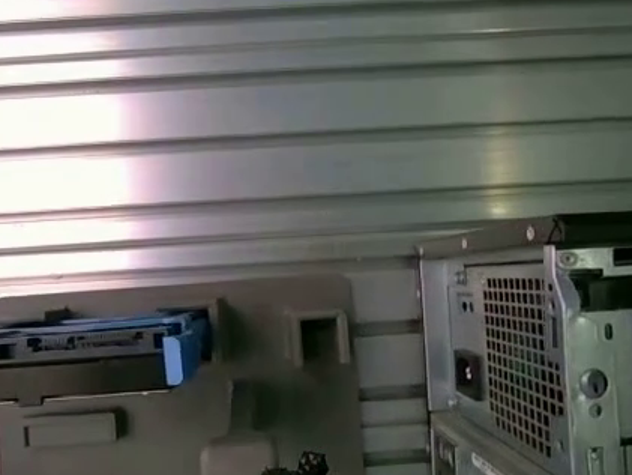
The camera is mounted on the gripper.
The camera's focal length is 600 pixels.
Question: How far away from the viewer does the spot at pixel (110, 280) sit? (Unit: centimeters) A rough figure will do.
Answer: 35 cm.

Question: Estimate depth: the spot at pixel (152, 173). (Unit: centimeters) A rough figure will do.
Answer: 36 cm.

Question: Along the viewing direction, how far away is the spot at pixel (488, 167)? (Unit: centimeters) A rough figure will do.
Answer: 39 cm.

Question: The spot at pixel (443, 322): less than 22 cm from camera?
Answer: Nope.

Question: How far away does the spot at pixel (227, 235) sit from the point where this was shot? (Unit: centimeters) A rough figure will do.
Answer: 36 cm.

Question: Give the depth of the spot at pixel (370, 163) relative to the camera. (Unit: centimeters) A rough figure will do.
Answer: 38 cm.

